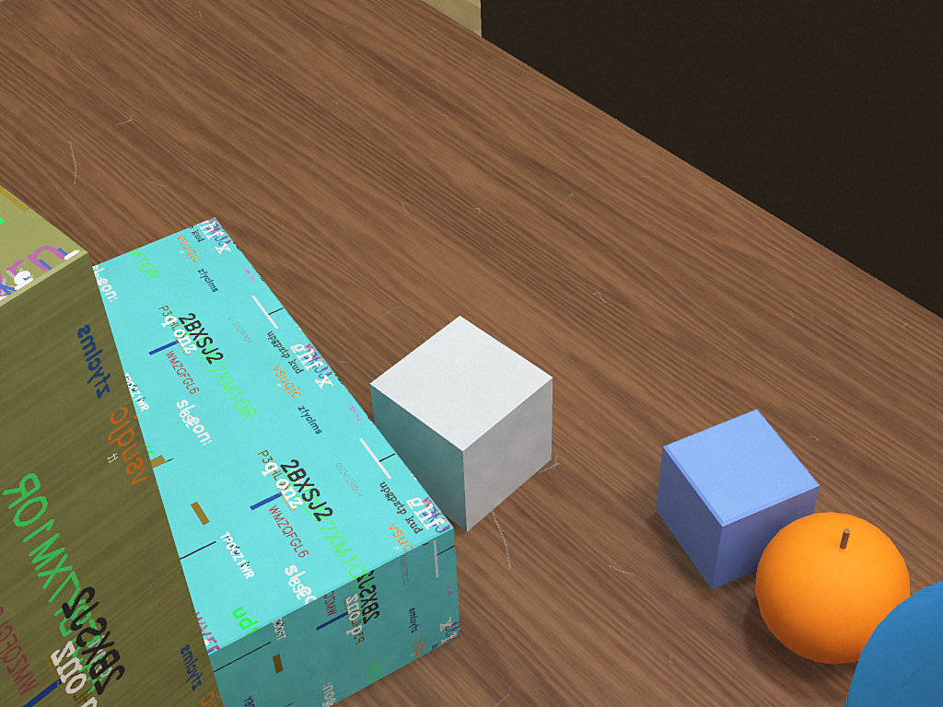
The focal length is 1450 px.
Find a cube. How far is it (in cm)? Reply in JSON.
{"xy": [466, 419], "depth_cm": 61.3}
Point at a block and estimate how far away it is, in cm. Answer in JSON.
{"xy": [731, 494], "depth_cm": 59.3}
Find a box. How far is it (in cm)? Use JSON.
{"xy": [273, 483], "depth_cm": 56.7}
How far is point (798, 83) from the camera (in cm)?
104.1
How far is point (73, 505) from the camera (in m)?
0.377
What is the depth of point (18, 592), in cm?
37.8
